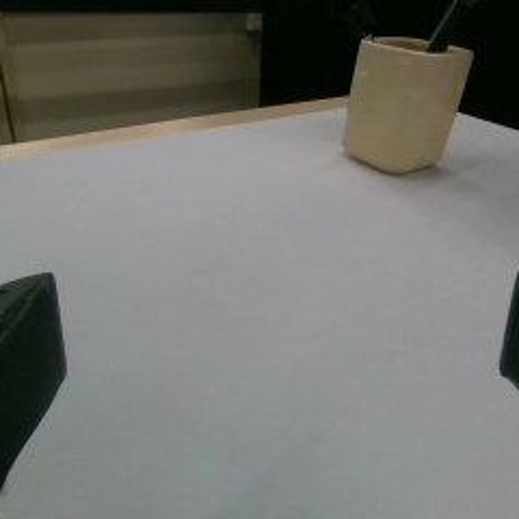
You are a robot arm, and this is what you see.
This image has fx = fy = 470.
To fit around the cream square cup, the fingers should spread 9.4 centimeters.
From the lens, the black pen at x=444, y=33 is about 40.2 centimeters away.
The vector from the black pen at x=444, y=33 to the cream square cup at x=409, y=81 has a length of 5.5 centimeters.
